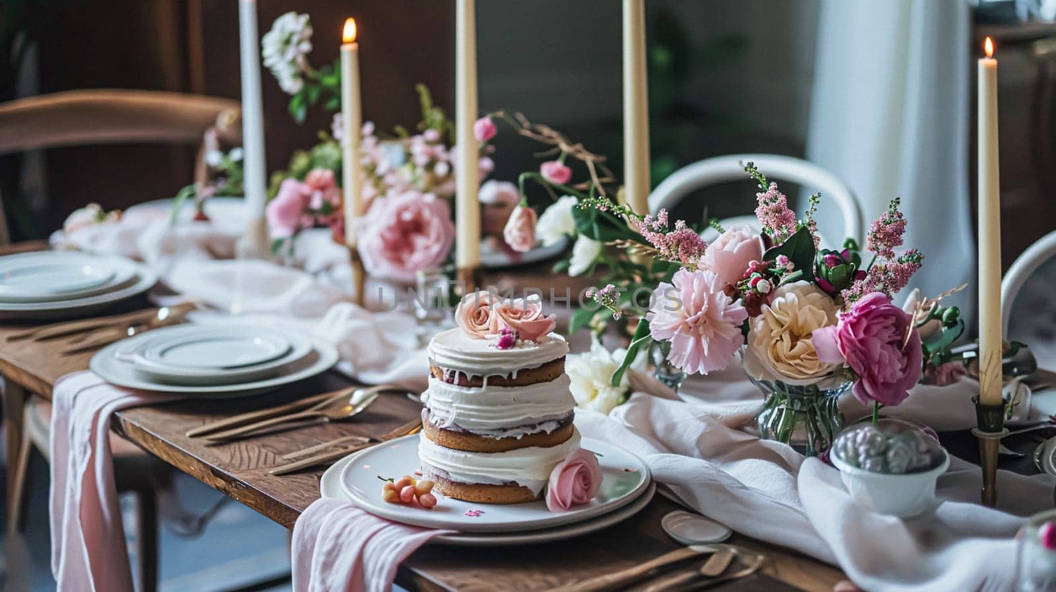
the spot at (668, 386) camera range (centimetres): 163
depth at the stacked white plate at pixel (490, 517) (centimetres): 131
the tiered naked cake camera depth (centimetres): 133
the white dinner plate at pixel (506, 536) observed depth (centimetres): 129
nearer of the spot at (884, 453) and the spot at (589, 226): spot at (884, 453)
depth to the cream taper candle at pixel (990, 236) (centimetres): 135
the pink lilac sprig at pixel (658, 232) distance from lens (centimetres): 141
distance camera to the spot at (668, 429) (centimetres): 149
